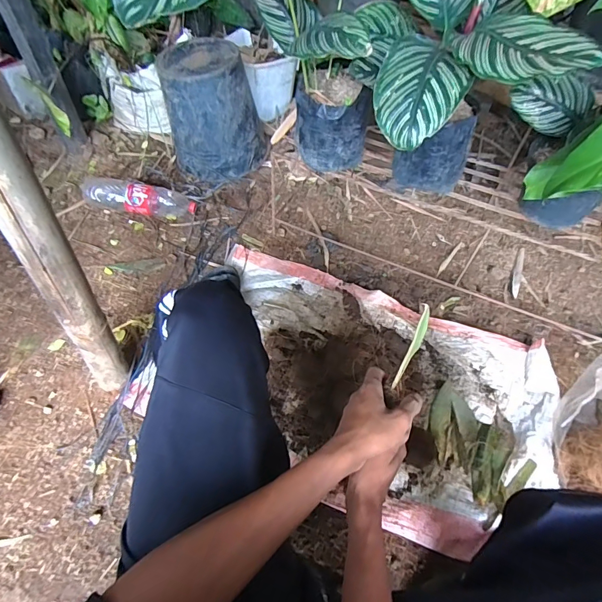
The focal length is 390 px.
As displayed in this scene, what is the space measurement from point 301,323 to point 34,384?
598 millimetres

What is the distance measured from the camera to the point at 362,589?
0.392 m

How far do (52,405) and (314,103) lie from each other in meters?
0.804

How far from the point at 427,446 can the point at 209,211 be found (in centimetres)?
89.8

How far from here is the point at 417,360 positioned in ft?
3.000

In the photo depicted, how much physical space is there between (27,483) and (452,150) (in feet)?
3.334

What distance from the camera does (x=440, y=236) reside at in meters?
1.197

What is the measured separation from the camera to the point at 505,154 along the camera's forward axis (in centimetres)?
142.3

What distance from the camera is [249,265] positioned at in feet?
3.531

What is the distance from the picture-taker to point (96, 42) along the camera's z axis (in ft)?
3.948

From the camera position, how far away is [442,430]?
81.2 centimetres

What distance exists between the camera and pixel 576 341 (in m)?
0.984

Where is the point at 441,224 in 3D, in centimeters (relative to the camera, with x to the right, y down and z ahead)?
(43.7, -23.7, 122.5)

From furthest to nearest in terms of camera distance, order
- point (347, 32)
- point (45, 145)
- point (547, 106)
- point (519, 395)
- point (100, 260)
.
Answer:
point (45, 145)
point (100, 260)
point (519, 395)
point (547, 106)
point (347, 32)

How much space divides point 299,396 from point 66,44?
1.653 meters

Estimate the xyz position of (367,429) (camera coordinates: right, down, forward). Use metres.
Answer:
(0.070, 0.133, 0.409)

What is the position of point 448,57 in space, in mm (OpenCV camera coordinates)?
(219, -361, 585)

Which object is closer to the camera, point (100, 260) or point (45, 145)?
point (100, 260)

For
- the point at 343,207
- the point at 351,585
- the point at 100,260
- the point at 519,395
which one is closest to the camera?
the point at 351,585

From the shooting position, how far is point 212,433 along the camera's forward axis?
0.384m

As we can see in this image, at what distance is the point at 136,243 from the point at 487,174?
3.884ft

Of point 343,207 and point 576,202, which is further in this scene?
point 343,207

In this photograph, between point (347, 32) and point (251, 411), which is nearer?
point (251, 411)
